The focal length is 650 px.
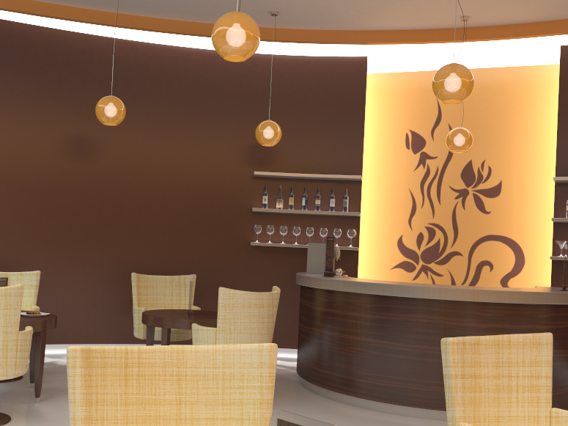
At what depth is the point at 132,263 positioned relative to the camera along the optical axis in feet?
25.7

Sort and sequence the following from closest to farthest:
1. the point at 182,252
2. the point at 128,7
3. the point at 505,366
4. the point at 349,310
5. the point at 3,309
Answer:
the point at 505,366
the point at 3,309
the point at 349,310
the point at 128,7
the point at 182,252

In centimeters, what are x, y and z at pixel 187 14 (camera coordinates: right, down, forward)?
(-111, -229, 755)

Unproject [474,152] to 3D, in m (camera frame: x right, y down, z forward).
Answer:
(2.45, -0.78, 8.54)

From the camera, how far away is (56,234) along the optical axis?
751 centimetres

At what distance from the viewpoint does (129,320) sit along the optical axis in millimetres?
7787

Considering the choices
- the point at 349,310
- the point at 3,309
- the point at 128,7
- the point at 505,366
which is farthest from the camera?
the point at 128,7

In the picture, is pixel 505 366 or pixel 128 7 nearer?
pixel 505 366

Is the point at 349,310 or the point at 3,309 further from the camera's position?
the point at 349,310

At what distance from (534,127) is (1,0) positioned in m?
6.49

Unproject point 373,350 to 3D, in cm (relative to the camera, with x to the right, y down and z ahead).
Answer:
(77, 118, 558)

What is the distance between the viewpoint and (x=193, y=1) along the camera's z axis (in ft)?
23.4

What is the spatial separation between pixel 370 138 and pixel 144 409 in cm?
715

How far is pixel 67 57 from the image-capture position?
7.63m

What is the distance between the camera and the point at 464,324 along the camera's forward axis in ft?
17.6

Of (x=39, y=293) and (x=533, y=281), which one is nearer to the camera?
(x=39, y=293)

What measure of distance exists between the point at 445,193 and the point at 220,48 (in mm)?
5348

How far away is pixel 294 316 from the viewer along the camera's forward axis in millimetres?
8138

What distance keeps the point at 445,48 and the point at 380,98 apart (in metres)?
1.19

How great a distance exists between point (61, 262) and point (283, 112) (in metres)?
3.29

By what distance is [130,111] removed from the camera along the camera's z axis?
25.9 ft

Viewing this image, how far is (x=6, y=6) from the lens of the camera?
7.16m

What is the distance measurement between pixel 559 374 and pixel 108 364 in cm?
459
